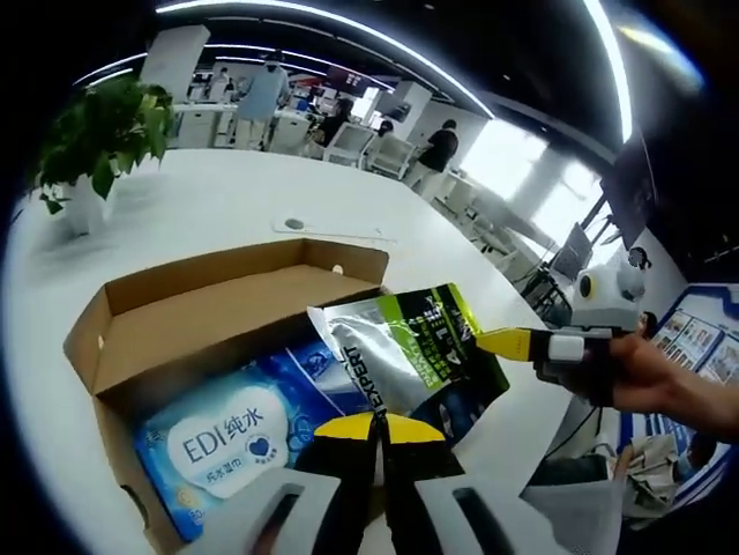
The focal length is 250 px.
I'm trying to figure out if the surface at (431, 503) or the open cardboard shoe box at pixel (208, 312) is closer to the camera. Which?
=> the surface at (431, 503)
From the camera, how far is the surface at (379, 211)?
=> about 68.8 centimeters
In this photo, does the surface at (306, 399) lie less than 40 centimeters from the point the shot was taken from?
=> yes
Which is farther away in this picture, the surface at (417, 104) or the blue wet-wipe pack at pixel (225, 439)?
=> the surface at (417, 104)
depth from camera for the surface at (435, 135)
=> about 267.5 centimeters
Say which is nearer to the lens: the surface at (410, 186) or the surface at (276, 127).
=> the surface at (276, 127)
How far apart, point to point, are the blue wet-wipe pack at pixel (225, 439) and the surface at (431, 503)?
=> about 16.3 centimeters
